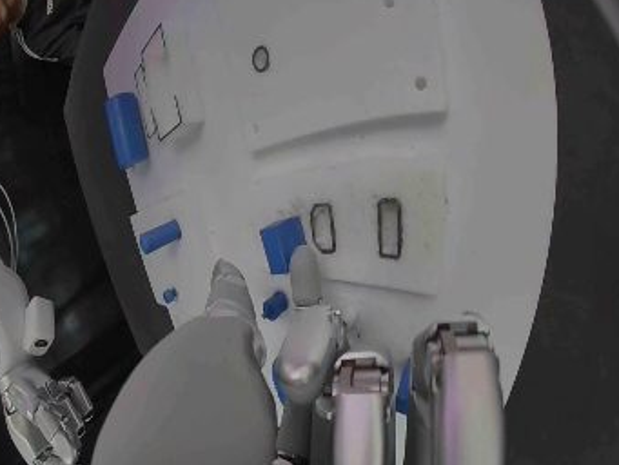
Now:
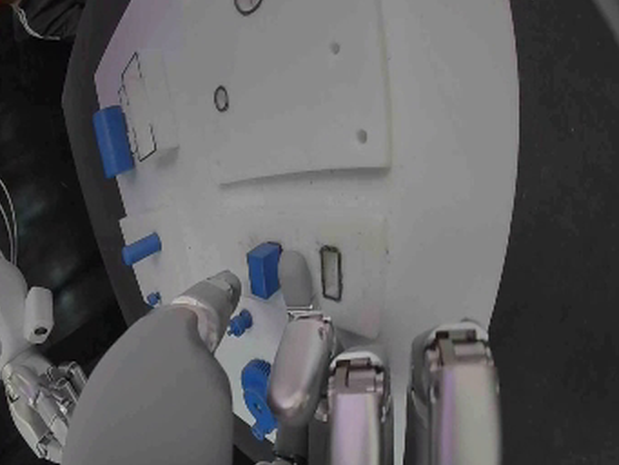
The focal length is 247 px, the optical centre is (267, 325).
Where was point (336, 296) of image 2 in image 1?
[395, 254]
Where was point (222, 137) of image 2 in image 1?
[260, 98]
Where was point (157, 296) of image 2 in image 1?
[173, 293]
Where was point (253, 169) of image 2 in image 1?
[298, 127]
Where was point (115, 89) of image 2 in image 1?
[130, 74]
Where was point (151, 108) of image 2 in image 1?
[176, 80]
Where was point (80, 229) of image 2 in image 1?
[83, 245]
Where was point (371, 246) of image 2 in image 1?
[433, 192]
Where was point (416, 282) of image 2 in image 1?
[476, 230]
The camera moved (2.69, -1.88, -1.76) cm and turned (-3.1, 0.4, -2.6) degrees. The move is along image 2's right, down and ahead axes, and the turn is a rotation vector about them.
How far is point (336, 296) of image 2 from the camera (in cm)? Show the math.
Match in image 1: (395, 254)
Lens distortion: too large to triangulate
Depth: about 12.6 cm
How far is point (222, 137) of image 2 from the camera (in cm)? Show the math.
Match in image 1: (260, 98)
Lens distortion: too large to triangulate
Depth: about 12.8 cm
